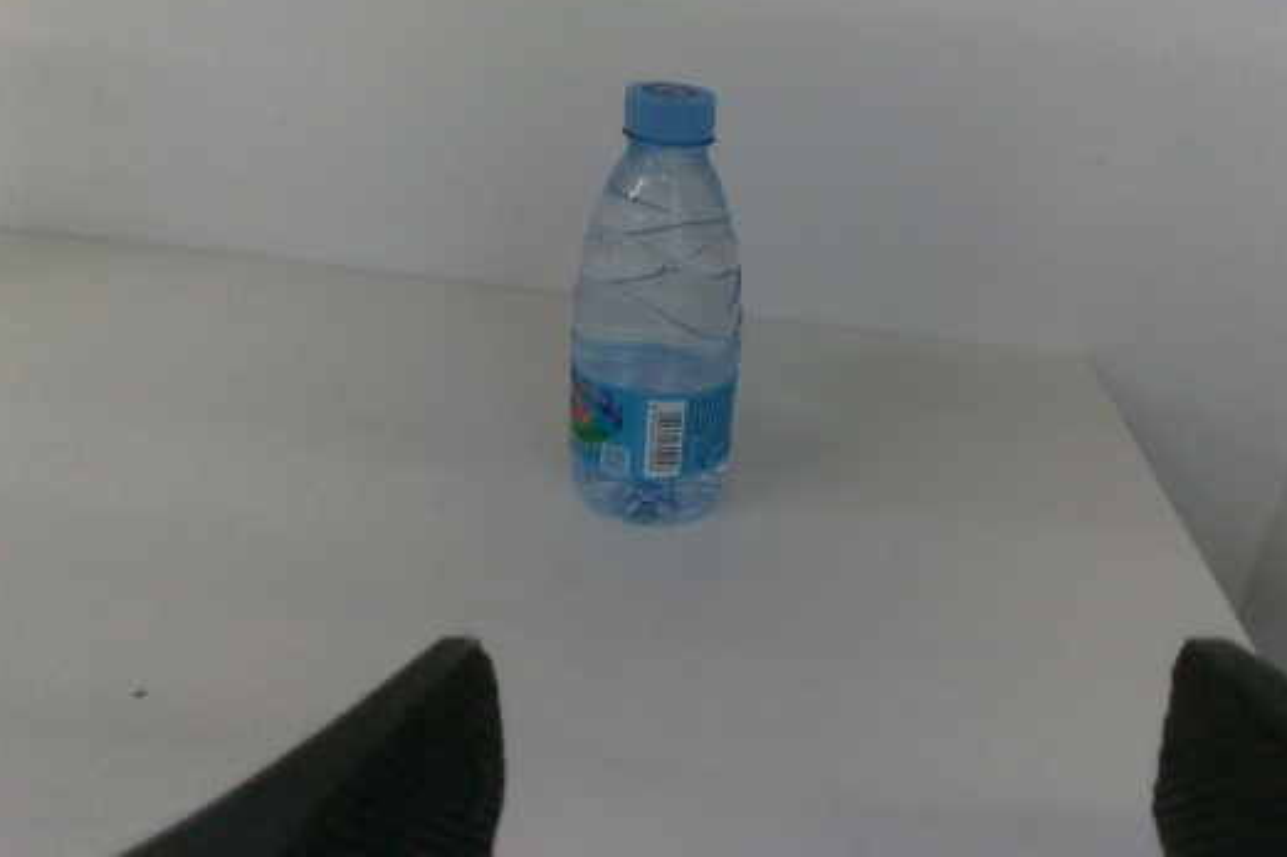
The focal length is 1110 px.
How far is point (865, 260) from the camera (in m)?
0.64
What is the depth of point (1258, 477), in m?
0.70
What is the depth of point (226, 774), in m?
0.31
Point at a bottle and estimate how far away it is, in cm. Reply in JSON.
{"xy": [658, 297], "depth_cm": 41.5}
